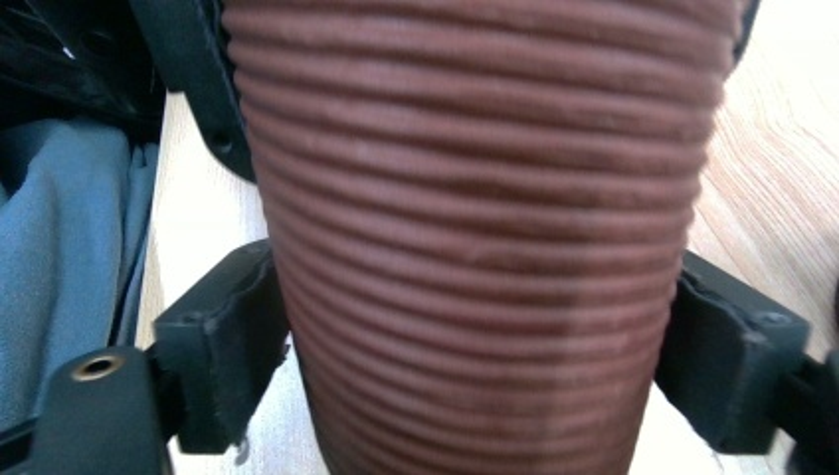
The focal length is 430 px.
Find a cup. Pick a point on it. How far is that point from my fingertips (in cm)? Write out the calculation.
Where the fingertips would meet: at (452, 270), depth ≈ 11.2 cm
Cup: at (475, 246), depth ≈ 4.9 cm
Forward = object depth - fingertip depth = 4.9 - 11.2 = -6.3 cm
Right of the fingertips ≈ -0.2 cm
Down from the fingertips ≈ -0.7 cm
Total distance = √(forward² + right² + down²) = √((-6.3)² + (-0.2)² + (-0.7)²) = 6.3 cm
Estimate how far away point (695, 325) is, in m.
0.071
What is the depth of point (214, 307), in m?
0.066
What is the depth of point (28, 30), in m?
0.223
